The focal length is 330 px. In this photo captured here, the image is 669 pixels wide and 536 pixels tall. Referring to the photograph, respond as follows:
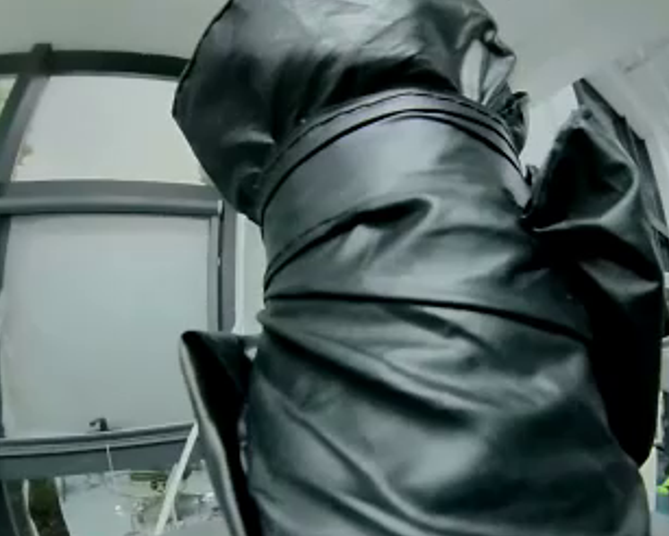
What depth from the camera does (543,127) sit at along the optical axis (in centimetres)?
209.3

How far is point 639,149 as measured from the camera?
4190 mm

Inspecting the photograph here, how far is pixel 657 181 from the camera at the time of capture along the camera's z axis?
4.159 metres

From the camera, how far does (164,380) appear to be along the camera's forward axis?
1108 mm

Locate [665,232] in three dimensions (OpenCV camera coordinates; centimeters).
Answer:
(548.0, -95.8, 385.6)

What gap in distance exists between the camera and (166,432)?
1.040 m

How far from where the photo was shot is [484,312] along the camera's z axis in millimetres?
69

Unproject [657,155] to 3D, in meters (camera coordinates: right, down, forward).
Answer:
(5.603, -2.487, 4.186)

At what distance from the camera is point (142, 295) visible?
1.170 metres

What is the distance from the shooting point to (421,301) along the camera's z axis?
7.4 centimetres

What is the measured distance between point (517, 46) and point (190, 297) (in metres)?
2.076

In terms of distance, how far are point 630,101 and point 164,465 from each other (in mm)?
6824

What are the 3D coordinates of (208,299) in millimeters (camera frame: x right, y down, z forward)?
(-462, 104, 1241)

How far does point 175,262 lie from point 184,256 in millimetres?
39

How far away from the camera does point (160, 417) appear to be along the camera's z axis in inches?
41.93
